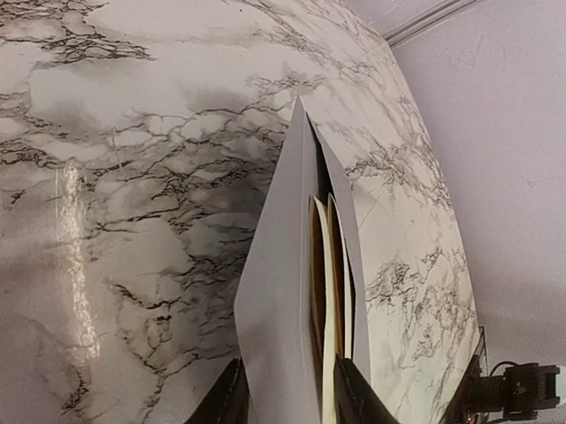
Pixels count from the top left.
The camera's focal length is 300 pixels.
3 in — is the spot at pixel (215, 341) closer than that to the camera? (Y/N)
N.
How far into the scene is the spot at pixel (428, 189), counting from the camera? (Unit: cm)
The camera is 43.8 cm from the spot at pixel (428, 189).
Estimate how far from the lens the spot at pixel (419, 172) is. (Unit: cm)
The camera is 42.8 cm from the spot at pixel (419, 172).
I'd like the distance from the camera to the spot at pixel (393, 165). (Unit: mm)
Depth: 353 mm.
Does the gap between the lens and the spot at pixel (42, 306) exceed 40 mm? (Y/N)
Y.
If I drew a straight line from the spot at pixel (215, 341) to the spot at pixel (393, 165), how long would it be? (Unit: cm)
Close to 30.1 cm.
